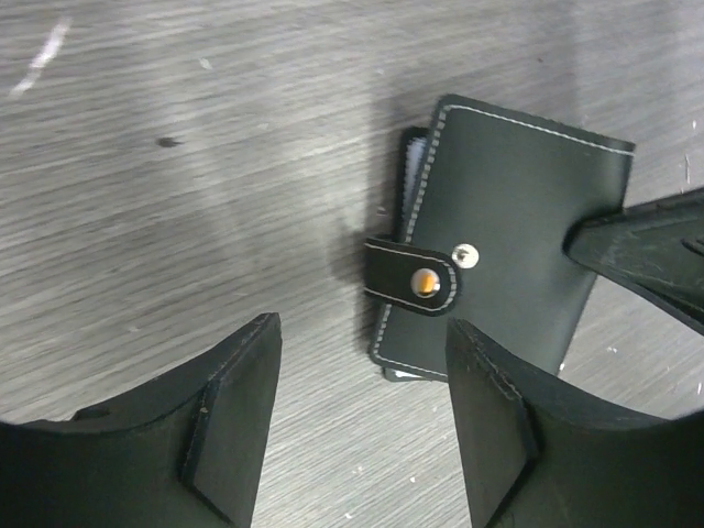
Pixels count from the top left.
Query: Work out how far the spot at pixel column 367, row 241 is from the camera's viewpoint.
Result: About 176 mm.
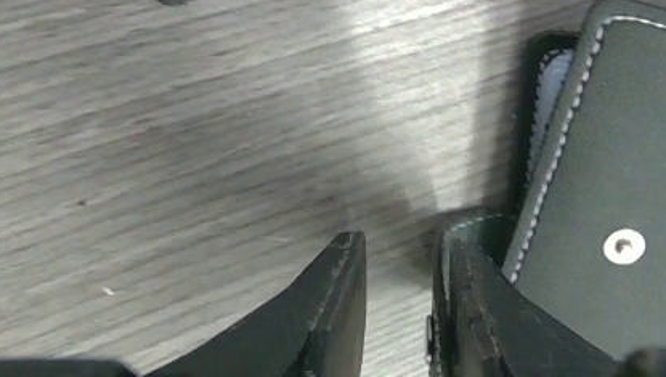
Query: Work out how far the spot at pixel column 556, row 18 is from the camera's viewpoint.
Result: About 149 mm.
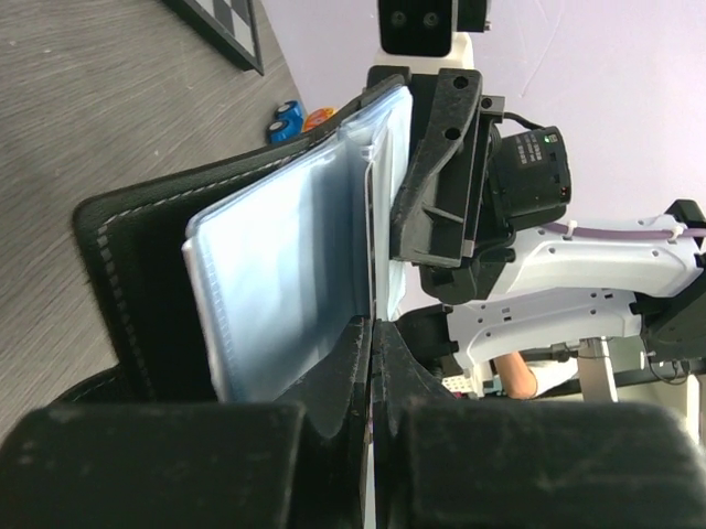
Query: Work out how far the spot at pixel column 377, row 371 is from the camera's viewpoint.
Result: About 97 mm.
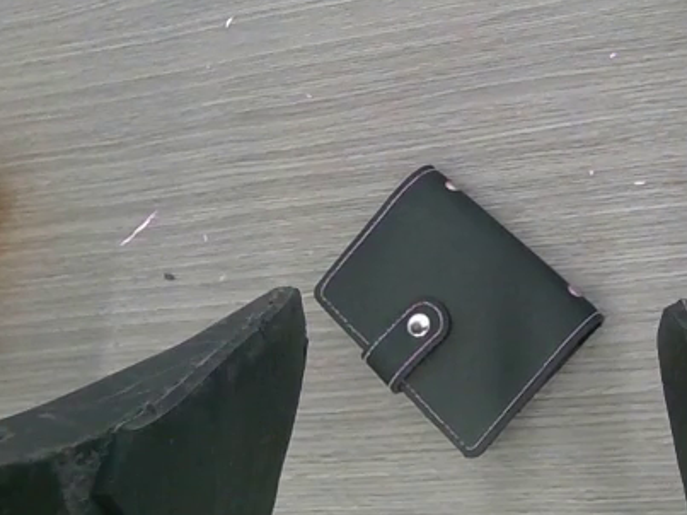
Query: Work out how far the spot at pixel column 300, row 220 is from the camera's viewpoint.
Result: About 370 mm.
